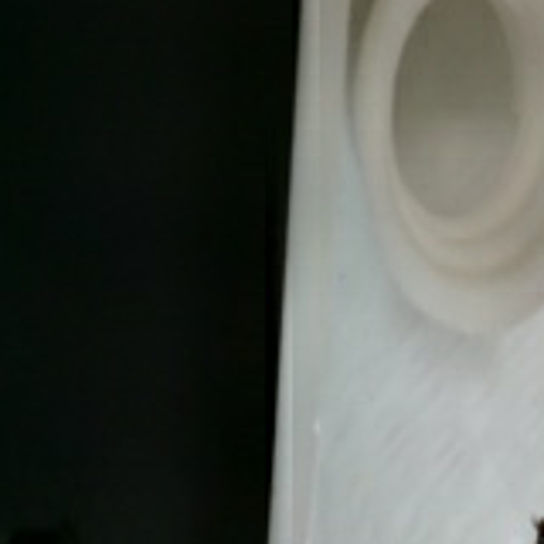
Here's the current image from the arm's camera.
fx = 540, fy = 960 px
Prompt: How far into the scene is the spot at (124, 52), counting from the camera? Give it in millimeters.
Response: about 103 mm

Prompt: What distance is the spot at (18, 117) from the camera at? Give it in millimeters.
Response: about 107 mm

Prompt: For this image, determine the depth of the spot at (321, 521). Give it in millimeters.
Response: about 112 mm

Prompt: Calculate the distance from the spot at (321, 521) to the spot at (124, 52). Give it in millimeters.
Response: about 66 mm

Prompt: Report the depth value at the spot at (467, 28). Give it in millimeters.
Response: about 94 mm

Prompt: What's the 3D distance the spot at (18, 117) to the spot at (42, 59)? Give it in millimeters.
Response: about 9 mm

